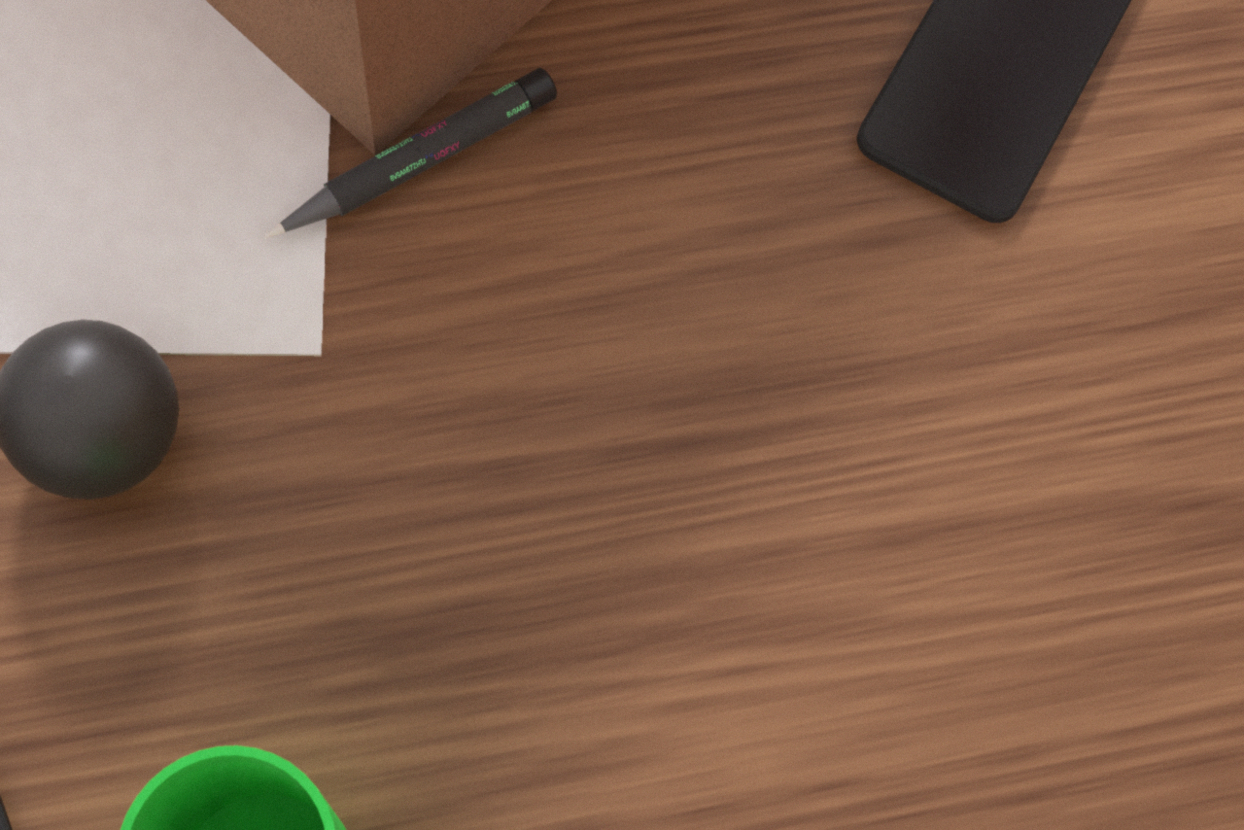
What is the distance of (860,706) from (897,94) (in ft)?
0.847

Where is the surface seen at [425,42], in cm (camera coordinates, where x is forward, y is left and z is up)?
(71.9, 7.6, 14.5)

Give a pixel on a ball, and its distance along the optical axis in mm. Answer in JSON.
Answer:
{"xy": [86, 409], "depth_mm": 655}

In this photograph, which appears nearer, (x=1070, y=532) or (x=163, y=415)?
(x=163, y=415)

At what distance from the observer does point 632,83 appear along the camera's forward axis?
0.783 m

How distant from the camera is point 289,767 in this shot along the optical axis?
580mm

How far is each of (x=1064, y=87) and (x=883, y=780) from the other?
0.998 feet

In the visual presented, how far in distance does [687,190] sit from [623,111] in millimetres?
44

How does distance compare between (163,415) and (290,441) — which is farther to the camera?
(290,441)

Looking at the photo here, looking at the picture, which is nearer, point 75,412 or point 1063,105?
point 75,412

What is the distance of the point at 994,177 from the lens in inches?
30.35

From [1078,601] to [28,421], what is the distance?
0.401 m

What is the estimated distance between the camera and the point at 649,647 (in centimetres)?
70.7

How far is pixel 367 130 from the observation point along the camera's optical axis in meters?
0.745

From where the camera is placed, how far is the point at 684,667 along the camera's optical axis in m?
0.705

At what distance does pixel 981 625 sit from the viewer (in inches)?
28.28

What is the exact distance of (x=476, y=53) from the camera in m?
0.768

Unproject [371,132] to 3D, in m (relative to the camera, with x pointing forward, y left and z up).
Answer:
(0.743, 0.100, 0.113)
